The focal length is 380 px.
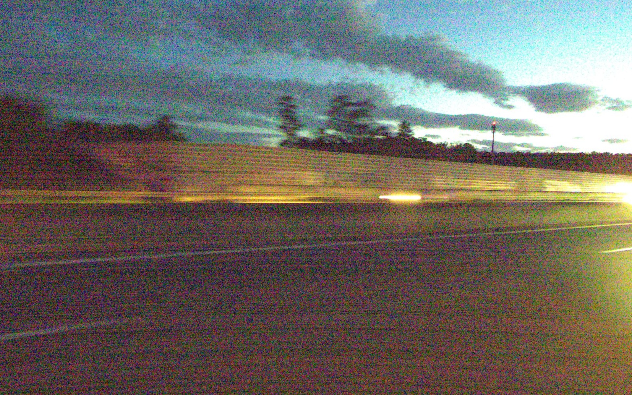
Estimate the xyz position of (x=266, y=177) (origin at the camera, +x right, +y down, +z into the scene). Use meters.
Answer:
(-4.07, -1.56, 31.07)

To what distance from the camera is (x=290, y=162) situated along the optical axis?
32.2 meters

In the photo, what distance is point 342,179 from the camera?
35.2 metres

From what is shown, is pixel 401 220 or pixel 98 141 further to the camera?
pixel 98 141

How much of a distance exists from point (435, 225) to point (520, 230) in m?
3.63

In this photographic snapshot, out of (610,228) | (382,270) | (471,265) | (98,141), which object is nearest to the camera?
(382,270)

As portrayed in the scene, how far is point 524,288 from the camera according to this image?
232 inches

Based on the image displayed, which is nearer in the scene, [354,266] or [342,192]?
[354,266]

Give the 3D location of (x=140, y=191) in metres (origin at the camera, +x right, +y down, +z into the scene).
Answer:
(-13.00, -0.46, 27.55)

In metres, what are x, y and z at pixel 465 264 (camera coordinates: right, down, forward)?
(3.01, 1.30, 7.69)

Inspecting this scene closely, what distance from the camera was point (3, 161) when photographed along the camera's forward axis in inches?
1015

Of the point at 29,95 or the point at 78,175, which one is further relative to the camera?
the point at 29,95

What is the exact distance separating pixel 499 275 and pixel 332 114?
5636 cm

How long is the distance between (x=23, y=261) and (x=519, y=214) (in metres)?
17.4

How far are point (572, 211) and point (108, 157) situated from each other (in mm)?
30514

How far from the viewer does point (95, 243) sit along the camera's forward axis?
801 cm

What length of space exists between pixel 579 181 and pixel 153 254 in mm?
68731

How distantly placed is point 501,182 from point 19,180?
4972 cm

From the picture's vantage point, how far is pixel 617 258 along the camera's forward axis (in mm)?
8913

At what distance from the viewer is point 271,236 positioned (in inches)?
400

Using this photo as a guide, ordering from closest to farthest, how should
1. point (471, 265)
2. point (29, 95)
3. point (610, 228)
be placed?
point (471, 265)
point (610, 228)
point (29, 95)

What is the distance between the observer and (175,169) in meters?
27.2

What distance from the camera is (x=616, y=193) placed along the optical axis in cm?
6753
